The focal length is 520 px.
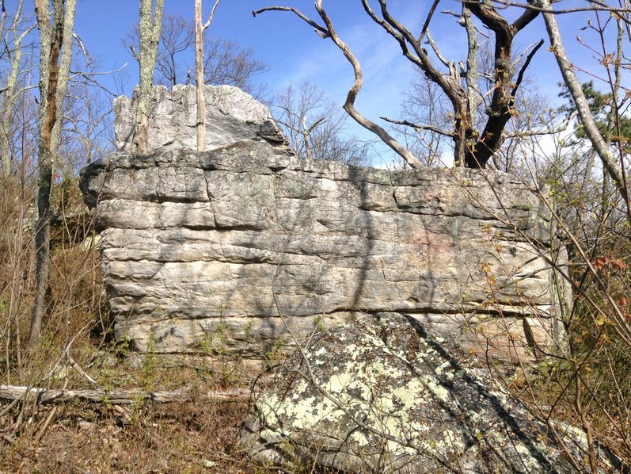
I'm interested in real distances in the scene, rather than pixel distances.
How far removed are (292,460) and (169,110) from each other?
8.55 meters

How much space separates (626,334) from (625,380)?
2.37 metres

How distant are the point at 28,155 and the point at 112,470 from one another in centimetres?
251

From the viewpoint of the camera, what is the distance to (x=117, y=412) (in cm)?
413

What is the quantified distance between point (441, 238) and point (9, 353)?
4.06 metres

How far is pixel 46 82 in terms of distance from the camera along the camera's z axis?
570 centimetres

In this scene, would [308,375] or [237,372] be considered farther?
[237,372]

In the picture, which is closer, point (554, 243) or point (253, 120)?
point (554, 243)

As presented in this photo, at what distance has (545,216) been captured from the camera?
539 cm

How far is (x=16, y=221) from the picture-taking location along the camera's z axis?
16.1 feet

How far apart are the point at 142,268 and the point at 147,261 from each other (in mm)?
76

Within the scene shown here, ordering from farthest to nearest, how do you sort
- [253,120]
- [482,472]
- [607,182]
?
[253,120] > [607,182] > [482,472]

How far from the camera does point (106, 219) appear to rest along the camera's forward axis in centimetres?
508

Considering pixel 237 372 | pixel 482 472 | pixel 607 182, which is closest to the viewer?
pixel 482 472

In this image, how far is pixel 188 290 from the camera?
5128 millimetres

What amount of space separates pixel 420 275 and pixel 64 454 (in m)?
3.44

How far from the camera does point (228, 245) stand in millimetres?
5163

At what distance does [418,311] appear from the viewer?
5282mm

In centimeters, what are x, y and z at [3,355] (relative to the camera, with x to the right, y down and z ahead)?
(-264, 100, 440)

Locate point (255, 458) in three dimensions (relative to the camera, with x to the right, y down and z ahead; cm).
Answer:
(-40, 148, 347)

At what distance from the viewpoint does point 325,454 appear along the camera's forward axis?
3279 millimetres

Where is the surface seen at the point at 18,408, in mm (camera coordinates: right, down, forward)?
(-2200, 1270, 3844)
